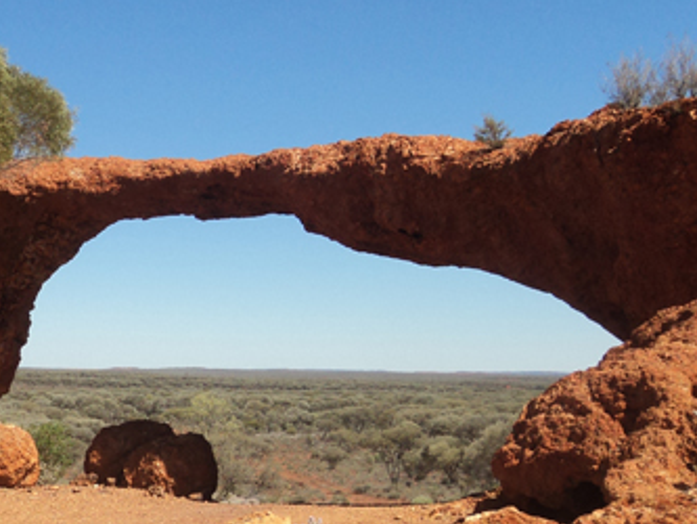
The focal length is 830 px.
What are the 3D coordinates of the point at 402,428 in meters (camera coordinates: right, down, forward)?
(1.79, 5.65, 28.18)

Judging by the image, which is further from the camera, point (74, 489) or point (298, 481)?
point (298, 481)

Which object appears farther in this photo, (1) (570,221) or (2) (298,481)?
(2) (298,481)

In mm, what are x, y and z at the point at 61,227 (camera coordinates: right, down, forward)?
(-5378, -652, 15088)

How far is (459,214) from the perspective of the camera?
13295 millimetres

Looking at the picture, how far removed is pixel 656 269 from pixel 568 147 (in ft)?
6.48

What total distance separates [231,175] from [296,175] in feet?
4.20

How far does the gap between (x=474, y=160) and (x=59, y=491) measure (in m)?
7.93

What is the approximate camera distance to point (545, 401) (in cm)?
759

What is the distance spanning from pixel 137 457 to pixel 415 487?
33.6ft

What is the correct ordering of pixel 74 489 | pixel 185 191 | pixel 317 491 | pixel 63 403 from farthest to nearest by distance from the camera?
1. pixel 63 403
2. pixel 317 491
3. pixel 185 191
4. pixel 74 489

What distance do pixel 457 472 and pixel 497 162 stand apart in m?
12.5

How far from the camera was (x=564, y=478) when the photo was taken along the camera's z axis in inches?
275

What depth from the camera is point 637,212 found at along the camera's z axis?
36.8 ft

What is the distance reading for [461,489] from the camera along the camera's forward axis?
21580mm

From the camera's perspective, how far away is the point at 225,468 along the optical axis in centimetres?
1928

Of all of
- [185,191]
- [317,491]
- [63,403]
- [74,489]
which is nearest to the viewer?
[74,489]

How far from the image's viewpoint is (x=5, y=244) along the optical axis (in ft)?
48.0

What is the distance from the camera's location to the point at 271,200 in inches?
590

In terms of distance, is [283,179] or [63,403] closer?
[283,179]

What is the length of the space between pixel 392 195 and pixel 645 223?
3971 mm

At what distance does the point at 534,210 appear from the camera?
12606 millimetres

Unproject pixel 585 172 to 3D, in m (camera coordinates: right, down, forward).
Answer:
(3.12, -1.17, 11.62)
